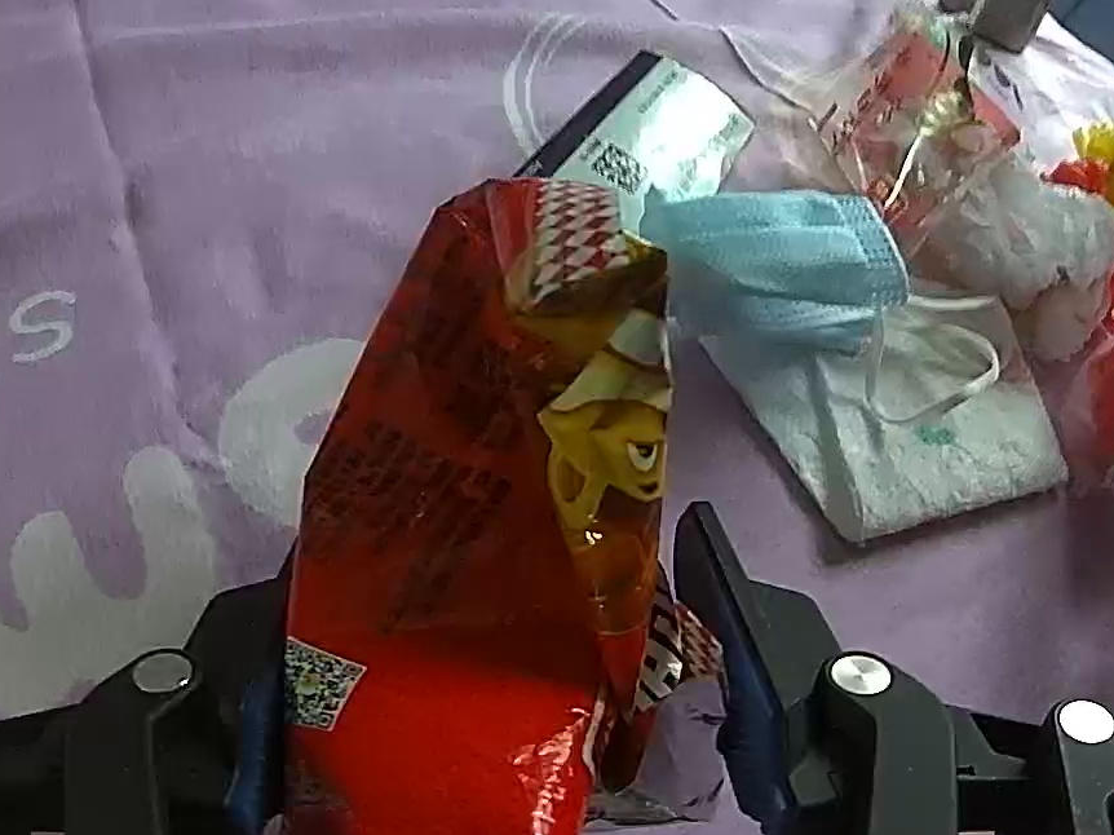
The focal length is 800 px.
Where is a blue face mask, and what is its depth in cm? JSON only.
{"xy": [783, 270], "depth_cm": 17.2}
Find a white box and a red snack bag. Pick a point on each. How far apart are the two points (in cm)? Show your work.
White box: at (641, 128), depth ≈ 21.9 cm
Red snack bag: at (485, 542), depth ≈ 9.3 cm
Gap in the image plane ≈ 9.0 cm
Depth gap = 21.9 - 9.3 = 12.6 cm
Straight-line distance = sqrt(gap in the image plane^2 + depth gap^2) = sqrt(9.0^2 + 12.6^2) = 15.5 cm
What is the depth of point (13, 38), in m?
0.236
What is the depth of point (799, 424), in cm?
18.5
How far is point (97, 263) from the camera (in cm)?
17.9
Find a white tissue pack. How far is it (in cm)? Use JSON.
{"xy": [913, 438], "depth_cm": 18.7}
